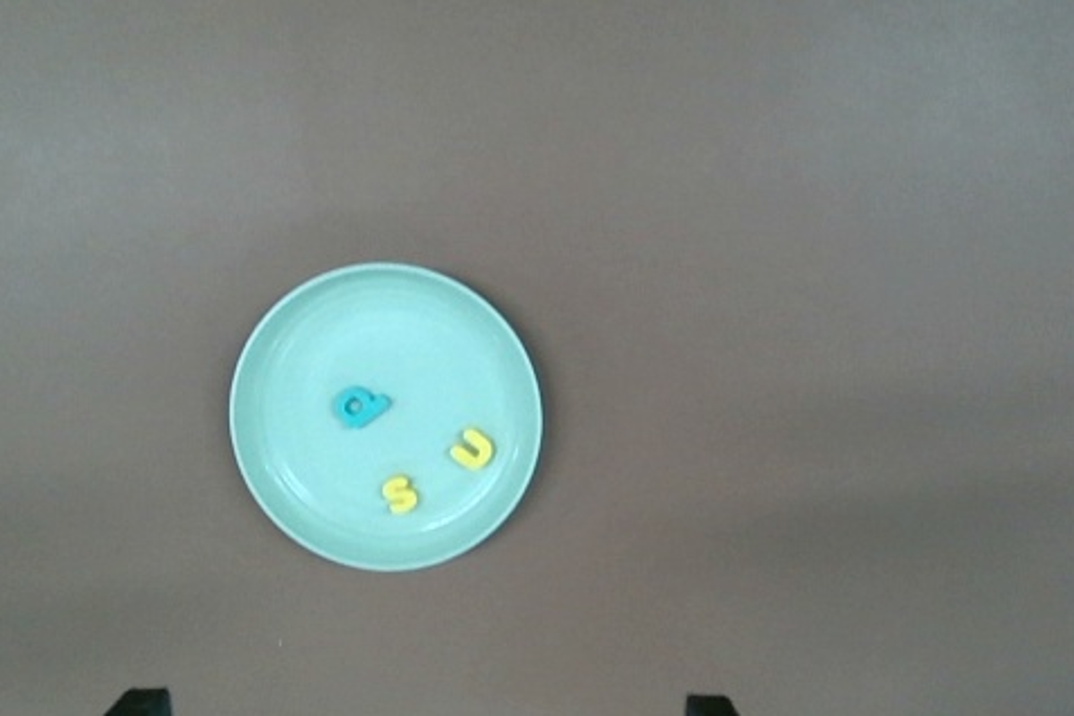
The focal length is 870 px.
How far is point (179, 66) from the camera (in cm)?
54.2
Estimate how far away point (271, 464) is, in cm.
57.5
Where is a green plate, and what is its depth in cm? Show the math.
Position in the image: (287, 494)
Endpoints: (228, 417), (543, 417)
Size in the image = 543 - 228 = 315 px
Real size ≈ 20.1 cm
Distance from the camera = focal length * real size / size in the image = 870 * 20.1 / 315 = 55.5 cm
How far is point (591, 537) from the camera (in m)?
0.59
